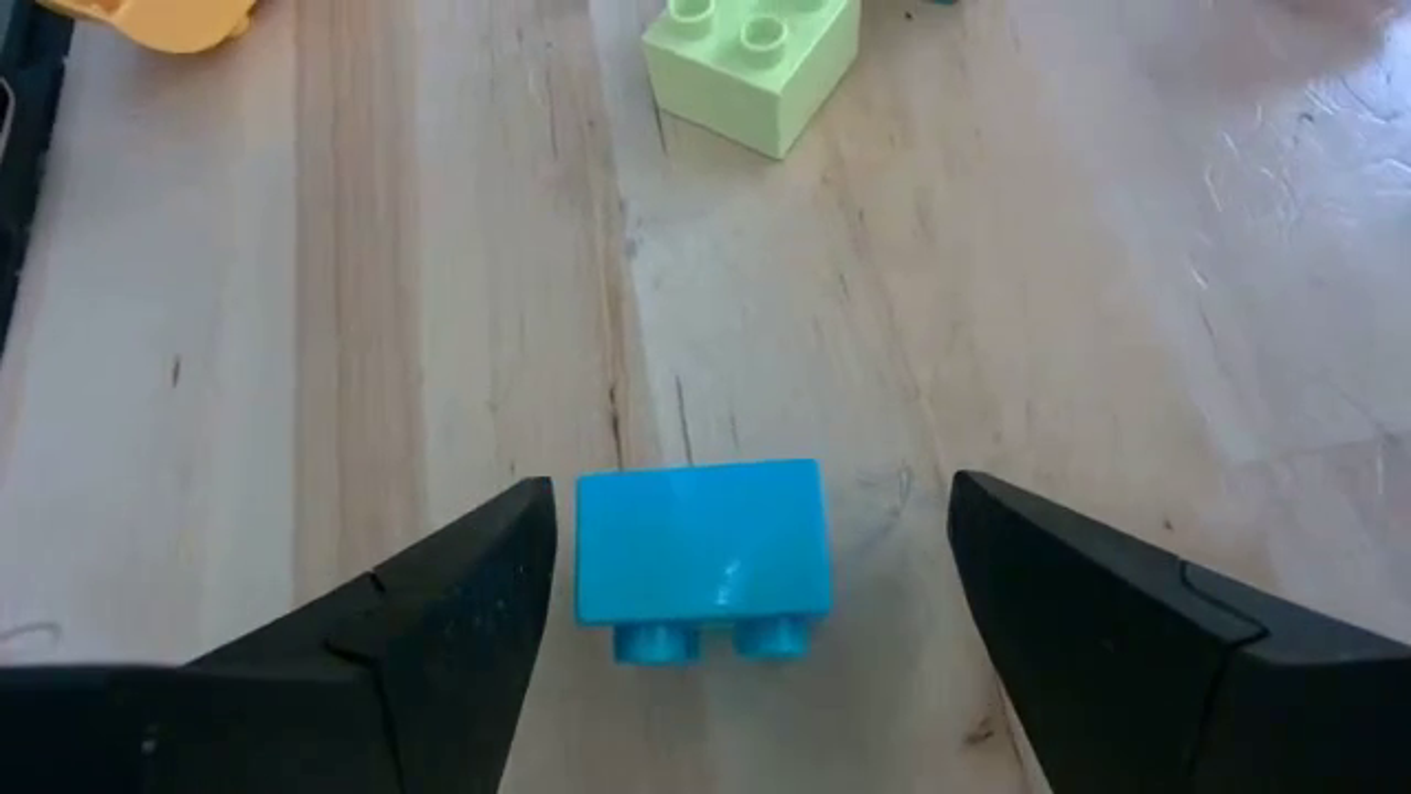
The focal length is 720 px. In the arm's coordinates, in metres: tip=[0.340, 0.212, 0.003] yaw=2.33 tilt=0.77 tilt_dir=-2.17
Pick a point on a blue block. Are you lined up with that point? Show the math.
Blue block: pixel (702, 559)
Spot straight below the gripper: (771, 518)
Error right in the picture: about -0.007 m
Error up in the picture: about -0.009 m
Picture right, in the arm's axes = (cos(yaw), sin(yaw)) = (cos(2.33), sin(2.33)) = (-0.688, 0.725)
Picture up, in the arm's axes = (-sin(yaw), cos(yaw)) = (-0.725, -0.688)
Move = error right * picture right + error up * picture up = -0.007 * (-0.688, 0.725) + (-0.009) * (-0.725, -0.688) = (0.011, 0.001) m
Target = tip + move = (0.340, 0.212) + (0.011, 0.001) = (0.351, 0.213) m
Distance to move = sqrt(0.011^2 + 0.001^2) = 0.011 m
Lined up (within 0.02 m)? 0.011 < 0.02, so yes
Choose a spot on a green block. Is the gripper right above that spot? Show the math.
Green block: pixel (750, 56)
Spot straight below the gripper: (771, 518)
Error right in the picture: about 0.000 m
Error up in the picture: about 0.083 m
Picture right, in the arm's axes = (cos(yaw), sin(yaw)) = (cos(2.33), sin(2.33)) = (-0.688, 0.725)
Picture up, in the arm's axes = (-sin(yaw), cos(yaw)) = (-0.725, -0.688)
Move = error right * picture right + error up * picture up = 0.000 * (-0.688, 0.725) + 0.083 * (-0.725, -0.688) = (-0.060, -0.057) m
Target = tip + move = (0.340, 0.212) + (-0.060, -0.057) = (0.280, 0.155) m
Distance to move = sqrt((-0.060)^2 + (-0.057)^2) = 0.083 m
Lined up (within 0.02 m)? 0.083 >= 0.02, so no
